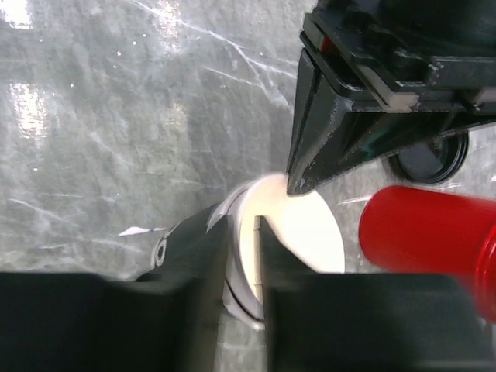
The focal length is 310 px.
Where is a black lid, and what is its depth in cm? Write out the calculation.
Pixel: (434, 163)
Opposite edges: (394, 171), (466, 154)
Size in pixels = sqrt((466 - 394)^2 + (171 - 154)^2) = 74 px
Actual size: about 8.6 cm
Distance from the camera = focal length * actual size / size in pixels = 310 * 8.6 / 74 = 36.0 cm
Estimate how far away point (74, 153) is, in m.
0.24
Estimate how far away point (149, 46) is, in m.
0.25
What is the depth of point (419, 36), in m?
0.11
